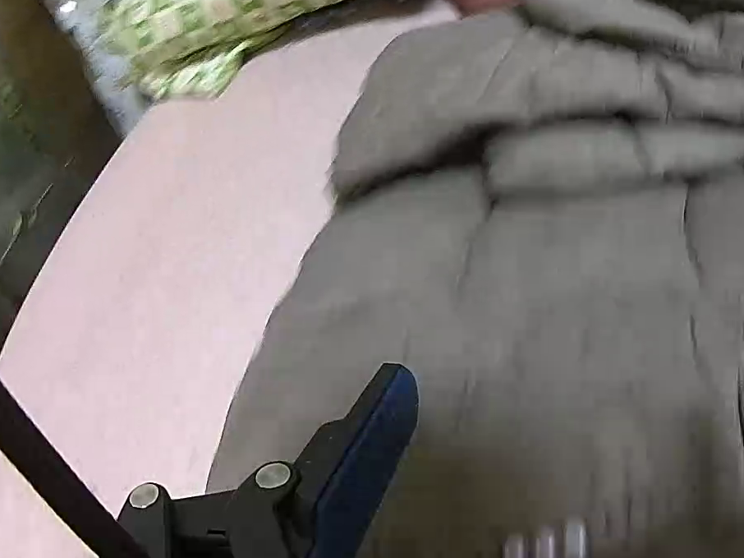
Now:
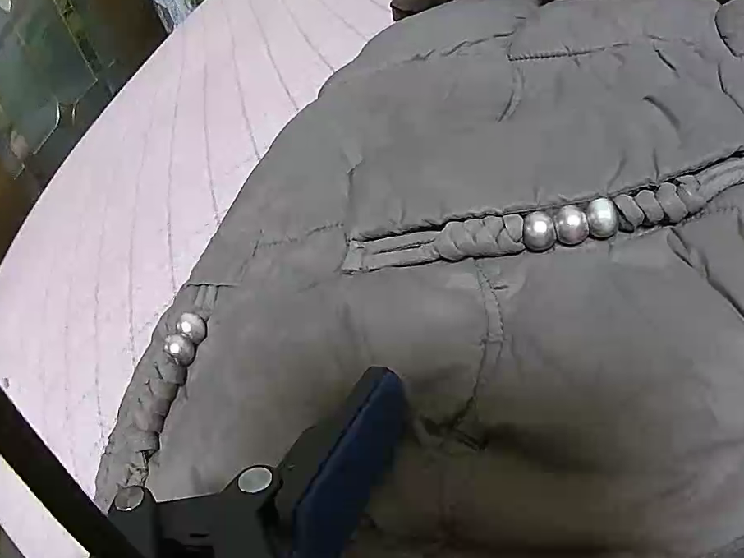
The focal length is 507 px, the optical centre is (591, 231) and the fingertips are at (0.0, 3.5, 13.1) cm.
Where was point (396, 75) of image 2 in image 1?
[340, 335]
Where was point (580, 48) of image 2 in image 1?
[535, 297]
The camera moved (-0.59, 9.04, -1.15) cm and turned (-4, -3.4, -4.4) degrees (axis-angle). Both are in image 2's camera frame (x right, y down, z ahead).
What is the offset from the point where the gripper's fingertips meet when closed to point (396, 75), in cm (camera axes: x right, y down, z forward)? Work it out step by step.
Same point in image 1: (340, 335)
Lens distortion: too large to triangulate
Depth by eye ≈ 21.0 cm
Right of the camera ≈ -8.8 cm
Down from the camera ≈ -7.1 cm
From the fingertips = (right, down, depth) - fingertips = (-8.8, -7.1, 21.0) - (0.0, 3.5, 13.1) = (-8.8, -10.6, 7.9) cm
If I closed now, would that point be between the fingertips? no
